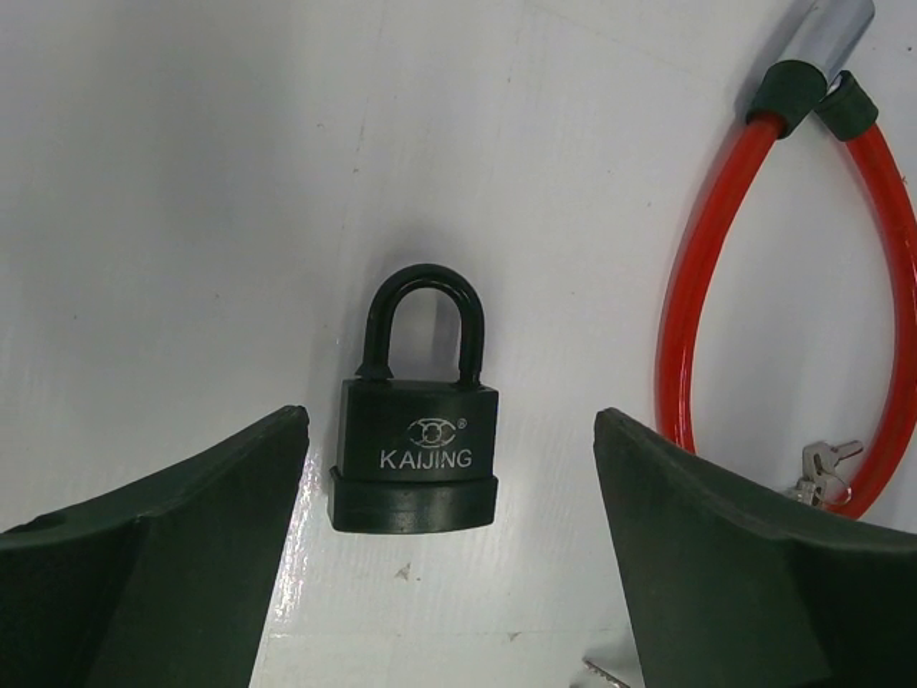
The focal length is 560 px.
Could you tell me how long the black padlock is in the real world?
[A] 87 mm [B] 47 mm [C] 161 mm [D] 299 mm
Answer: A
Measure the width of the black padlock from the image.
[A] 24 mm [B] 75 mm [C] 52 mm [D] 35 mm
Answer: C
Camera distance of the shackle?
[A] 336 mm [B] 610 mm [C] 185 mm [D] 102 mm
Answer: C
